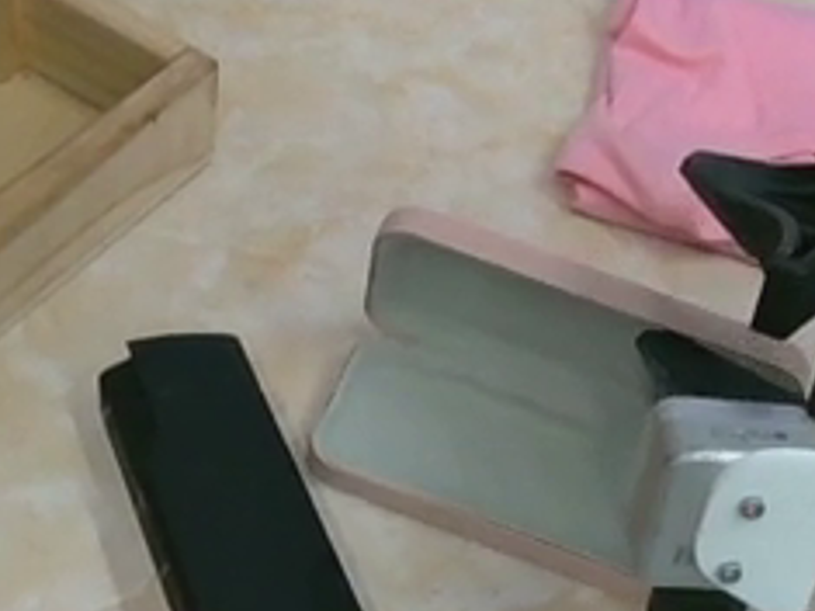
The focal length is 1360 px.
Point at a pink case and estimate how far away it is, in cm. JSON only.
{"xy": [487, 414], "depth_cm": 53.2}
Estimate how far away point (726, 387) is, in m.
0.44
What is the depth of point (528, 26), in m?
0.70
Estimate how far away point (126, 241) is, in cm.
56.8
